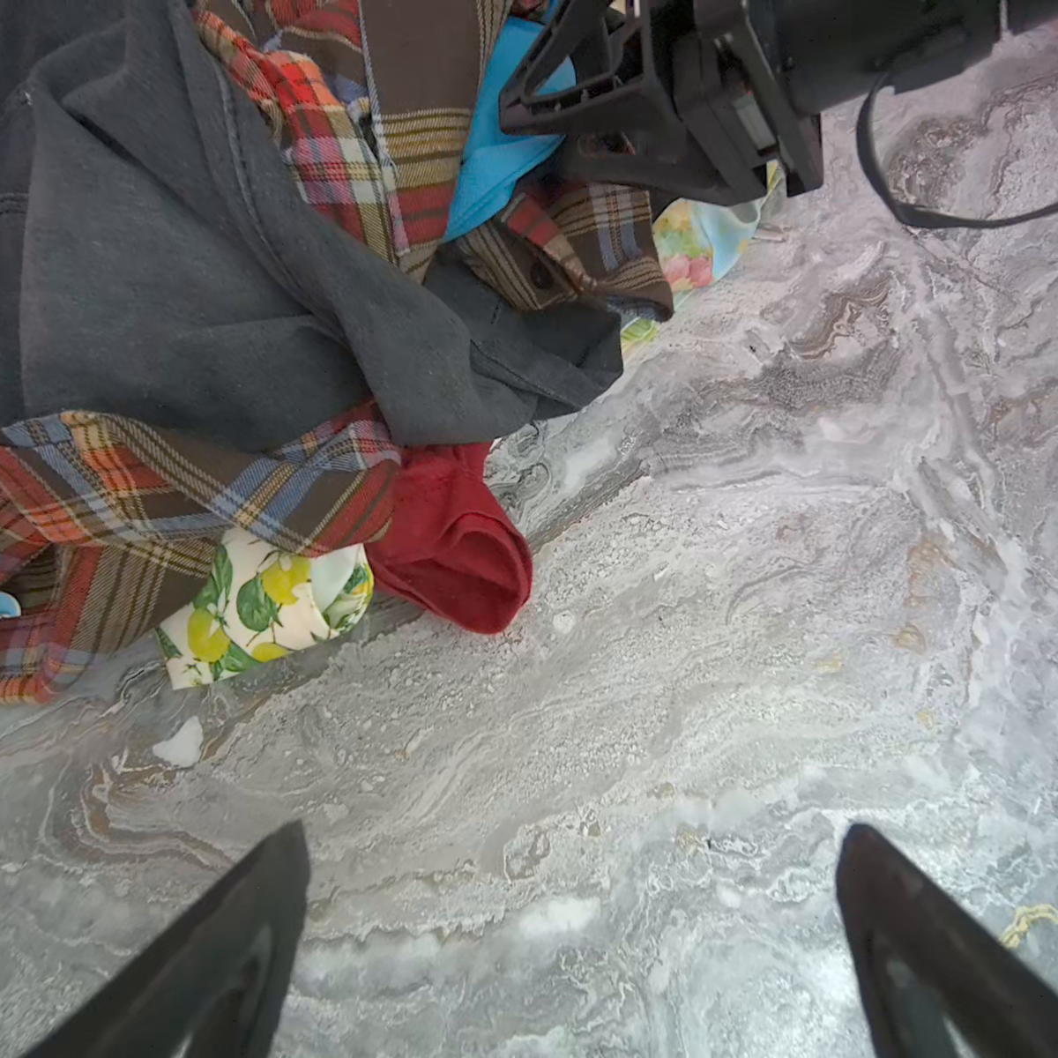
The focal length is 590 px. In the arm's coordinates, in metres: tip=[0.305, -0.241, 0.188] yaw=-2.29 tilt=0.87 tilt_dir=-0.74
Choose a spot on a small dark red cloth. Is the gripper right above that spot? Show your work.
Small dark red cloth: pixel (457, 548)
Spot straight below the gripper: (560, 821)
Gap right in the image ≈ -0.044 m
Gap up in the image ≈ 0.099 m
Image right, in the arm's axes = (cos(yaw), sin(yaw)) = (cos(-2.29), sin(-2.29)) = (-0.659, -0.752)
Image up, in the arm's axes = (-sin(yaw), cos(yaw)) = (0.752, -0.659)
Move = gap right * image right + gap up * image up = -0.044 * (-0.659, -0.752) + 0.099 * (0.752, -0.659) = (0.103, -0.032) m
Goal = tip + move = (0.305, -0.241) + (0.103, -0.032) = (0.408, -0.273) m
Length of the move = sqrt(0.103^2 + (-0.032)^2) = 0.108 m
Lined up (within 0.02 m)? 0.108 >= 0.02, so no
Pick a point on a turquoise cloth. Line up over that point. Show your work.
Turquoise cloth: pixel (501, 138)
Spot straight below the gripper: (560, 821)
Gap right in the image ≈ -0.024 m
Gap up in the image ≈ 0.240 m
Image right, in the arm's axes = (cos(yaw), sin(yaw)) = (cos(-2.29), sin(-2.29)) = (-0.659, -0.752)
Image up, in the arm's axes = (-sin(yaw), cos(yaw)) = (0.752, -0.659)
Move = gap right * image right + gap up * image up = -0.024 * (-0.659, -0.752) + 0.240 * (0.752, -0.659) = (0.196, -0.140) m
Goal = tip + move = (0.305, -0.241) + (0.196, -0.140) = (0.501, -0.381) m
Length of the move = sqrt(0.196^2 + (-0.140)^2) = 0.241 m
Already lined up (within 0.02 m)? 0.241 >= 0.02, so no
